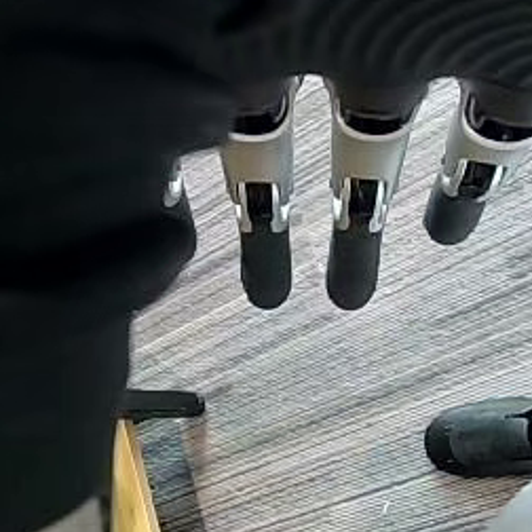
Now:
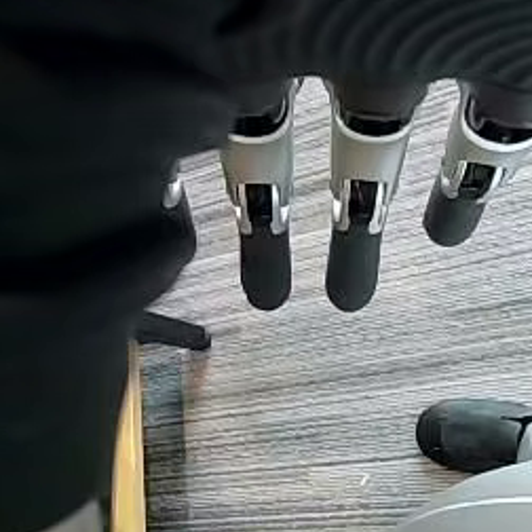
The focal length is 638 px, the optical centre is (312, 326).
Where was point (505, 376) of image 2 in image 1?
[500, 373]
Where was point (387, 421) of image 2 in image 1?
[395, 443]
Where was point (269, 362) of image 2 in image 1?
[266, 411]
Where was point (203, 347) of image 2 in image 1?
[199, 412]
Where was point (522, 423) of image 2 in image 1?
[528, 417]
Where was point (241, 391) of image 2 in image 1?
[245, 447]
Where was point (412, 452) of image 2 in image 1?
[427, 469]
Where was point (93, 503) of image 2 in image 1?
on the gripper
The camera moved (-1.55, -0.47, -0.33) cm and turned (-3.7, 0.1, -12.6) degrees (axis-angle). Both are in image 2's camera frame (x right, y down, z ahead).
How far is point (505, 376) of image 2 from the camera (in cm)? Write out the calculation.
Match in image 1: (500, 373)
Lens distortion: small
Corrected for the turn = (500, 373) rotated by (3.7, -0.1, 12.6) degrees = (488, 372)
Parallax in x = 488 − 505 = -17 px
Pixels from centre = 488 − 312 = 176 px
Depth = (focal length × move right − pixels from centre × move ahead) ÷ parallax = (638 × (-1.55) − 176 × (-0.33)) ÷ (-17) = (-988.9 − (-58.08)) ÷ (-17) = -930.82 ÷ (-17) = 54.8 cm
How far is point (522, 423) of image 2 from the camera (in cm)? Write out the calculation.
Match in image 1: (528, 417)
Lens distortion: small
Corrected for the turn = (528, 417) rotated by (3.7, -0.1, 12.6) degrees = (504, 420)
Parallax in x = 504 − 522 = -18 px
Pixels from centre = 504 − 312 = 192 px
Depth = (focal length × move right − pixels from centre × move ahead) ÷ parallax = (638 × (-1.55) − 192 × (-0.33)) ÷ (-18) = (-988.9 − (-63.36)) ÷ (-18) = -925.54 ÷ (-18) = 51.4 cm
